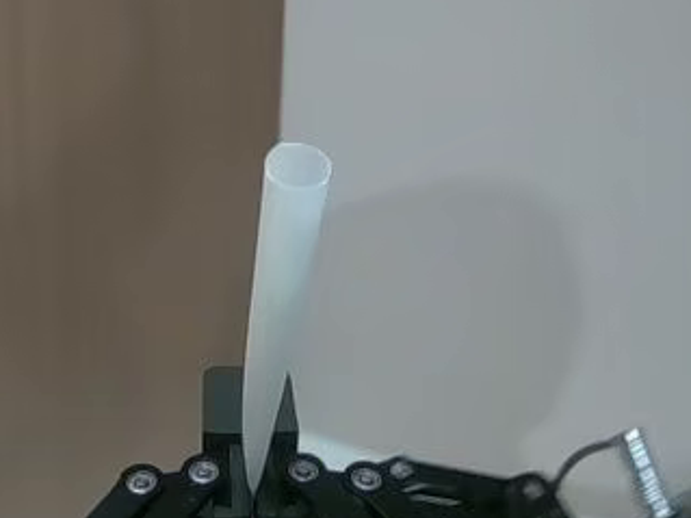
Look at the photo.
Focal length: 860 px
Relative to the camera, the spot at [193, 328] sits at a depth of 69 centimetres.
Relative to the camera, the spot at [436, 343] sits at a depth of 77 centimetres.
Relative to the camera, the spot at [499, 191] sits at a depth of 70 centimetres.
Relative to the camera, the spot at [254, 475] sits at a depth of 16 centimetres.
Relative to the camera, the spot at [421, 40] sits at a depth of 69 centimetres.
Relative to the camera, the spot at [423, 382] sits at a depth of 78 centimetres.
